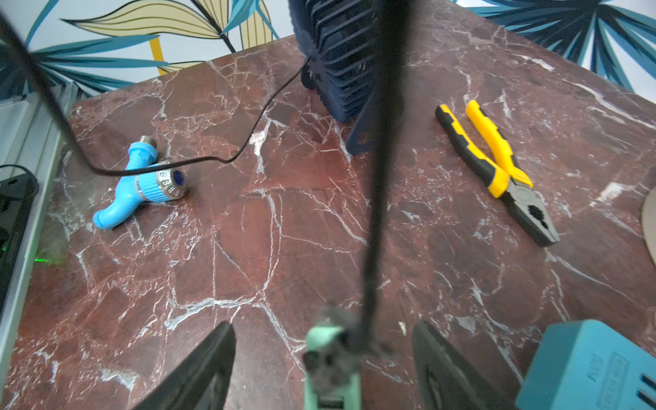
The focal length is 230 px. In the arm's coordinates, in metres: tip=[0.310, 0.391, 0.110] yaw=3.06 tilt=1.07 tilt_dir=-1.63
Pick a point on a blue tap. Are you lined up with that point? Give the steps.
Blue tap: at (142, 181)
Spot straight below the gripper: (327, 350)
Error right in the image: about -0.183 m
Error up in the image: about 0.130 m
Image right, in the arm's axes = (cos(yaw), sin(yaw)) = (cos(3.06), sin(3.06)) = (-0.997, 0.082)
Image up, in the arm's axes = (-sin(yaw), cos(yaw)) = (-0.082, -0.997)
Move = error right * image right + error up * image up = -0.183 * (-0.997, 0.082) + 0.130 * (-0.082, -0.997) = (0.172, -0.145) m
New position = tip + move = (0.310, 0.391) + (0.172, -0.145) = (0.482, 0.246) m
Length of the move = sqrt(0.172^2 + (-0.145)^2) = 0.225 m
Lined up (within 0.02 m)? 0.225 >= 0.02, so no
